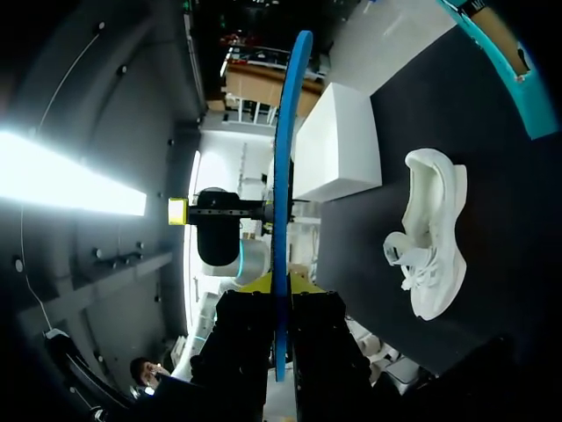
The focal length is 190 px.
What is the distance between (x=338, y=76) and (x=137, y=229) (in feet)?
15.083

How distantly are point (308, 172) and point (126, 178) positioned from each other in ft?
11.391

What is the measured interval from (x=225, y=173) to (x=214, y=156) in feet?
1.849

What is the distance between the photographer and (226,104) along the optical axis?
4.182m

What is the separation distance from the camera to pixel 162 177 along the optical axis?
4023 mm

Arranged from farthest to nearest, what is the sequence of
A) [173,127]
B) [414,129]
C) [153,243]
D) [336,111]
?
[173,127] > [153,243] > [336,111] > [414,129]

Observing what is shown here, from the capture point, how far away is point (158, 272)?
12.416 ft

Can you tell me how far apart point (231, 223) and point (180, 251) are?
15.953ft

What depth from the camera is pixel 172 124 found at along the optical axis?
3.951 m

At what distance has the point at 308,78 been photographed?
2.864 meters

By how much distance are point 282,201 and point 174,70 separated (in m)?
4.224

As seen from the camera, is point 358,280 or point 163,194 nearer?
point 358,280

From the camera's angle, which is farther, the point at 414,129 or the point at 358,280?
the point at 358,280

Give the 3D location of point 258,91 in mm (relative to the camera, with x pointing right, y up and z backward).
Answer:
(-452, 2187, -3026)

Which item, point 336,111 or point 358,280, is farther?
point 358,280

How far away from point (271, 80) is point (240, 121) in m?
2.062

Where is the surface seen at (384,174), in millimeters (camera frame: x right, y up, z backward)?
(268, 87, -434)

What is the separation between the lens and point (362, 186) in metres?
0.480

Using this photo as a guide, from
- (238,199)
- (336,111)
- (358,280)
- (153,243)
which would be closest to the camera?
(238,199)

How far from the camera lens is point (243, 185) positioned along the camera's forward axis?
414.4cm

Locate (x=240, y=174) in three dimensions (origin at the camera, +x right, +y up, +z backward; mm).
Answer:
(-960, 747, -4113)

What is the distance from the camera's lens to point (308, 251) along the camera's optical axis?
121.78 inches

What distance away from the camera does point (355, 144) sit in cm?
42.9
